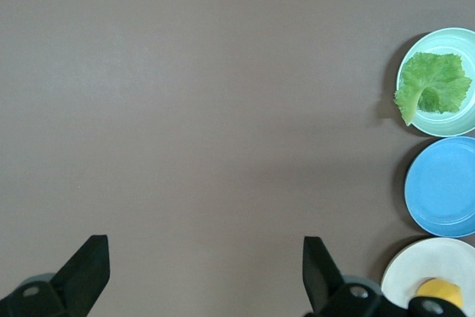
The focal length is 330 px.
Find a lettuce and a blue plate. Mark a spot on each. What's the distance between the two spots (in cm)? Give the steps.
Lettuce: pixel (434, 84), depth ≈ 60.2 cm
Blue plate: pixel (451, 177), depth ≈ 64.1 cm
Offset across the image ≈ 18.6 cm
Depth offset = 64.1 − 60.2 = 3.9 cm
Total distance = √(offset across the image² + depth offset²) = √(18.6² + 3.9²) = 19.0 cm
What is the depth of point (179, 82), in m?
0.62
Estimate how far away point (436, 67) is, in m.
0.60
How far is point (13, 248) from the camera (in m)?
0.65
